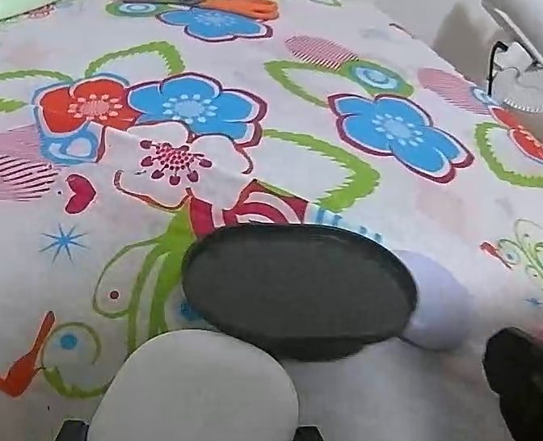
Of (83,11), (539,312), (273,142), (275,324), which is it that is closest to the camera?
(275,324)

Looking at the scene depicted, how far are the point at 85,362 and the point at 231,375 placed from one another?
0.174 feet

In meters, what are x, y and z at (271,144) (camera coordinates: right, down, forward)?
(0.001, -0.036, 0.236)

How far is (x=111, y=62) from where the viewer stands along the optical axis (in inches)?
11.18

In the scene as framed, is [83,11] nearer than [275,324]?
No

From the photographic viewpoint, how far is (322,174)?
22.5cm

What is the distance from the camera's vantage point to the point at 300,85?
0.291 metres

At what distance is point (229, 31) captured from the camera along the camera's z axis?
341 mm

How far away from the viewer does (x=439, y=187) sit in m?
0.236

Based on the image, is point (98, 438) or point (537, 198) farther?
point (537, 198)

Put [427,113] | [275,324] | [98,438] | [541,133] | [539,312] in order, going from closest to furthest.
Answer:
[98,438], [275,324], [539,312], [427,113], [541,133]

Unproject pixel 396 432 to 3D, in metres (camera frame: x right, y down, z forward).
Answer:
(0.040, 0.062, 0.138)

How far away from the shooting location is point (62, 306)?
150 mm

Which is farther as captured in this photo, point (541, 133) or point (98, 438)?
point (541, 133)

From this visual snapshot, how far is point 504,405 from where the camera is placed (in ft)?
0.399

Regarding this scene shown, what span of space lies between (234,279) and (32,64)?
0.220m

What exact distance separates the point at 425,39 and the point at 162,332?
29.31 inches

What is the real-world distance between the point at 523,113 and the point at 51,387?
0.700 m

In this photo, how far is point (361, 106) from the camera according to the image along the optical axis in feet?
0.929

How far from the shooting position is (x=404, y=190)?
228 mm

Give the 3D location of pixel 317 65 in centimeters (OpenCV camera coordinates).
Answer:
(3.3, -10.3, 31.8)

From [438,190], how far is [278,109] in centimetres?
9.3

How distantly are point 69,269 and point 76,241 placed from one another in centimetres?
1.3
